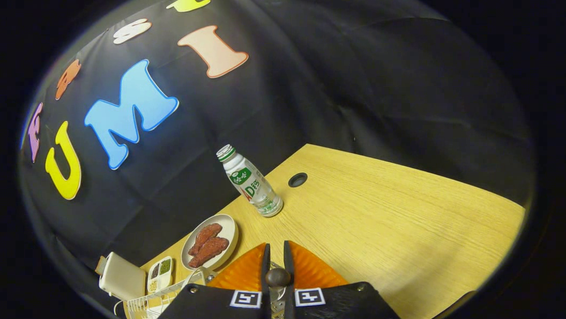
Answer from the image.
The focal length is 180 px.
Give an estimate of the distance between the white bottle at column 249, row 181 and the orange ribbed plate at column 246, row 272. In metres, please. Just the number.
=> 0.234
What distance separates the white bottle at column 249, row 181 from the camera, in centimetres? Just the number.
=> 31.3
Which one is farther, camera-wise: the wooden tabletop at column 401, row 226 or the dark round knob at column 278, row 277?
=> wooden tabletop
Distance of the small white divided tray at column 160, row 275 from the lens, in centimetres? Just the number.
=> 30.2
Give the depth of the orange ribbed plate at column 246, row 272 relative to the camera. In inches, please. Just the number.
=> 3.4
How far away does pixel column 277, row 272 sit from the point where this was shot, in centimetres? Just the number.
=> 8.0
